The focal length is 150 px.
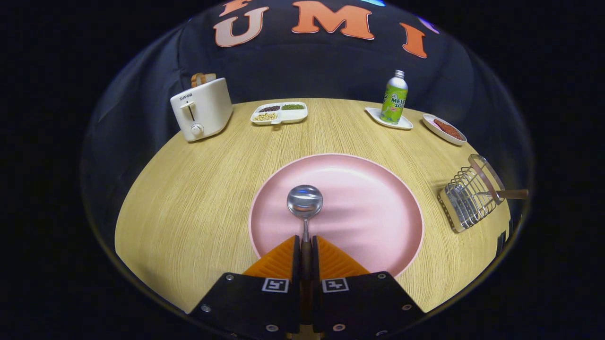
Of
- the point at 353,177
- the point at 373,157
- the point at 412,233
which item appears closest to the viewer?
the point at 412,233

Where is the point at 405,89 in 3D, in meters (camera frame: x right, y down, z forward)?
(0.262, -0.262, 0.278)

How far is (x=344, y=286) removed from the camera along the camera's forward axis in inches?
2.31

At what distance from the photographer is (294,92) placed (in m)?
0.58

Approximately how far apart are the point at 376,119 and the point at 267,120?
305mm

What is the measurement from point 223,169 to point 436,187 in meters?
0.40

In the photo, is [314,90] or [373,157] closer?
[373,157]

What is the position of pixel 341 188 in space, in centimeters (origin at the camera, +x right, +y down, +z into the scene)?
(4.9, 1.9, 20.8)

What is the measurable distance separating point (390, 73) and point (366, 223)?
70.8 centimetres

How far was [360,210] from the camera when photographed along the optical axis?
0.599 ft

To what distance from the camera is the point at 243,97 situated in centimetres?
60.7

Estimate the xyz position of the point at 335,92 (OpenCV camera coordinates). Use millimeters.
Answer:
(130, -413, 566)

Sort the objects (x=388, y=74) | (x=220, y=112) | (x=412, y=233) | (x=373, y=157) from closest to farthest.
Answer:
(x=412, y=233) < (x=373, y=157) < (x=220, y=112) < (x=388, y=74)

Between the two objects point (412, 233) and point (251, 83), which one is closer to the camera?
point (412, 233)

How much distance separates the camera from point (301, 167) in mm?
219

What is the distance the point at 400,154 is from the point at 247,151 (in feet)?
1.04

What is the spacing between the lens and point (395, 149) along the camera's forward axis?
296mm

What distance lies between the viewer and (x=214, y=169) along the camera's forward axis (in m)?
0.25

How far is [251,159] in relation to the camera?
0.874ft

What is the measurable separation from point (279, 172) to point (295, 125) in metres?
0.22

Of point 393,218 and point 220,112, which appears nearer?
point 393,218

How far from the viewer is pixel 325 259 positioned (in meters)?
0.10

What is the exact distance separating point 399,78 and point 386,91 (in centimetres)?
6.4
